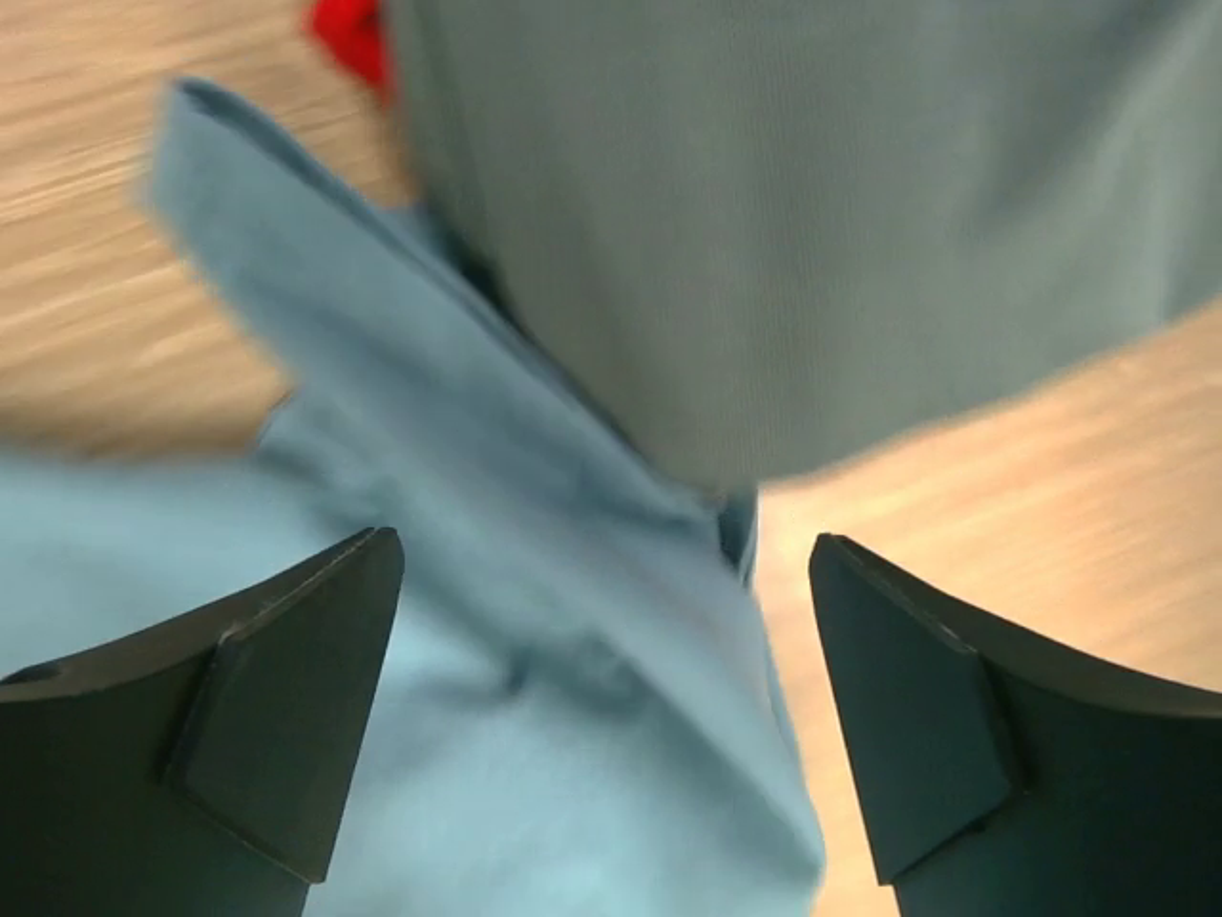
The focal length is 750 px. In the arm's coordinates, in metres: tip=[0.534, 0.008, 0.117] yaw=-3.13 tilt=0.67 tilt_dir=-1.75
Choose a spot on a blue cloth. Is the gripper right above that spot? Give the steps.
Blue cloth: pixel (480, 633)
Going straight down, the gripper lands at: (563, 460)
Offset right in the image: about -0.027 m
Offset up in the image: about -0.058 m
Image right, in the arm's axes = (cos(yaw), sin(yaw)) = (cos(-3.13), sin(-3.13)) = (-1.000, -0.012)
Image up, in the arm's axes = (-sin(yaw), cos(yaw)) = (0.012, -1.000)
Move = offset right * image right + offset up * image up = -0.027 * (-1.000, -0.012) + (-0.058) * (0.012, -1.000) = (0.026, 0.058) m
New position = tip + move = (0.534, 0.008) + (0.026, 0.058) = (0.560, 0.066) m
Distance to move = sqrt(0.026^2 + 0.058^2) = 0.064 m
Lined up (within 0.02 m)? 0.064 >= 0.02, so no
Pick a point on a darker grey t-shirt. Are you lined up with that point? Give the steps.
Darker grey t-shirt: pixel (802, 213)
Going straight down, the gripper lands at: (563, 460)
Offset right in the image: about 0.051 m
Offset up in the image: about 0.068 m
Image right, in the arm's axes = (cos(yaw), sin(yaw)) = (cos(-3.13), sin(-3.13)) = (-1.000, -0.012)
Image up, in the arm's axes = (-sin(yaw), cos(yaw)) = (0.012, -1.000)
Move = offset right * image right + offset up * image up = 0.051 * (-1.000, -0.012) + 0.068 * (0.012, -1.000) = (-0.050, -0.069) m
New position = tip + move = (0.534, 0.008) + (-0.050, -0.069) = (0.484, -0.061) m
Distance to move = sqrt((-0.050)^2 + (-0.069)^2) = 0.085 m
Lined up (within 0.02 m)? 0.085 >= 0.02, so no
